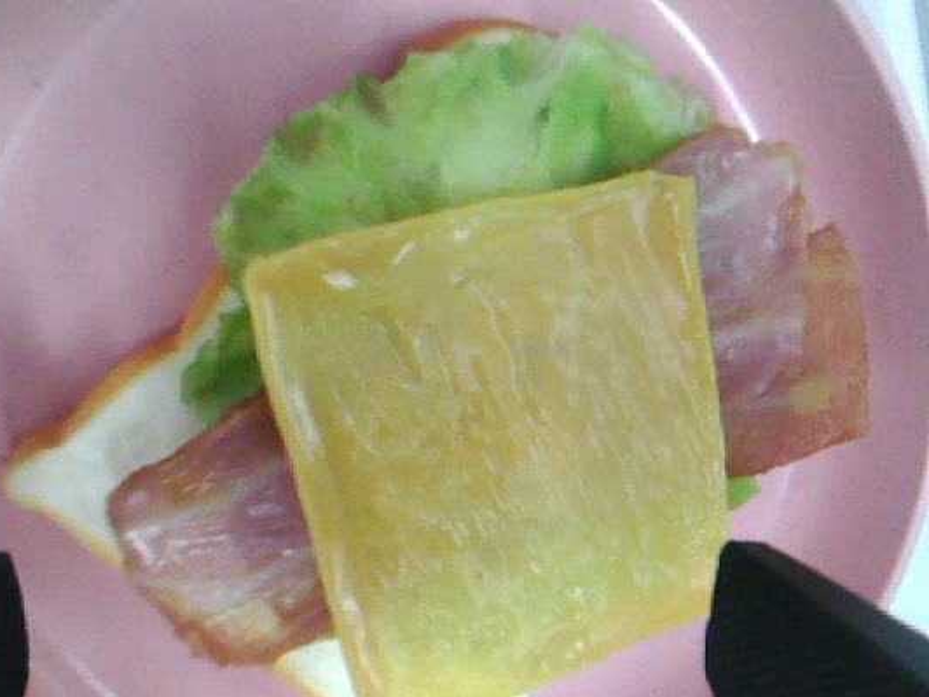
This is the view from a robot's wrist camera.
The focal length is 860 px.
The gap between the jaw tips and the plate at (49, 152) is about 4 in.
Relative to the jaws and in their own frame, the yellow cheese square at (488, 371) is 1 in to the right, 1 in up and 1 in forward.
